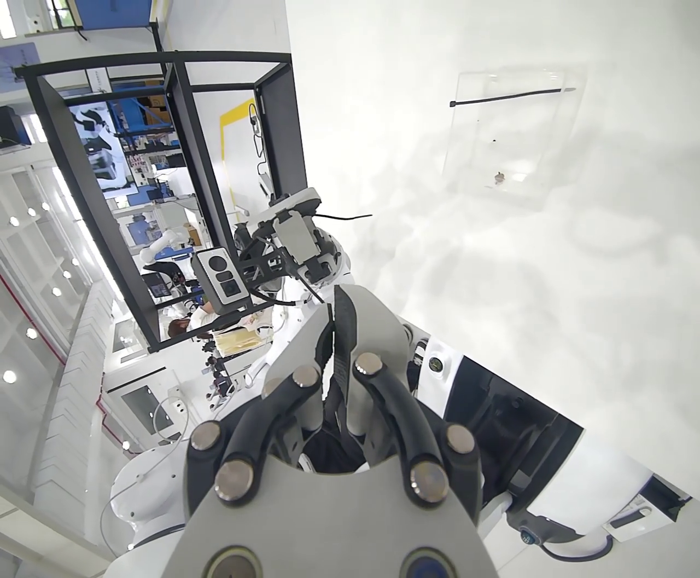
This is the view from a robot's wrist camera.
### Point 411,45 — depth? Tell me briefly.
Looks like 284 mm.

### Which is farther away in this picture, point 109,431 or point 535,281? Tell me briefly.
Looks like point 109,431.

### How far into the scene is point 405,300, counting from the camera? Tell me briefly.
About 464 mm.

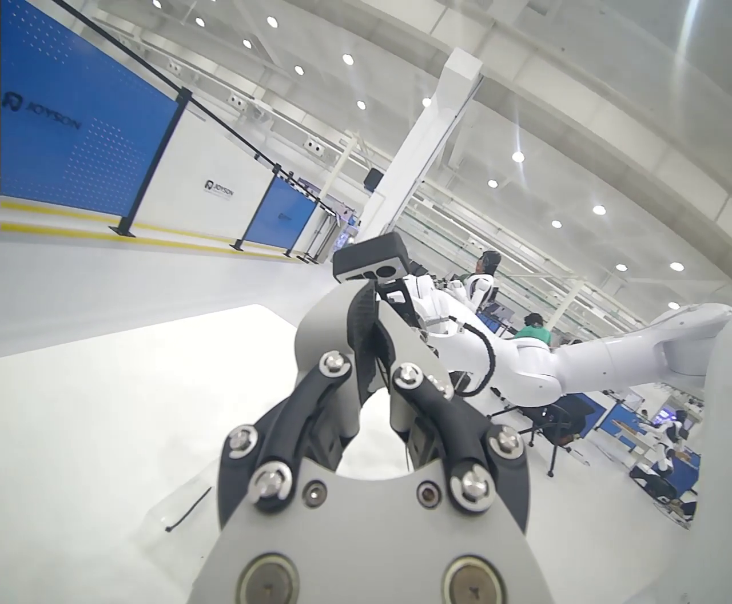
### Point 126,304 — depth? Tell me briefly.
Looks like 1352 mm.

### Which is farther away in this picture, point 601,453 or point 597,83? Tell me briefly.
Looks like point 601,453.

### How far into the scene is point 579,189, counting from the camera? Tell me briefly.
About 3984 mm.

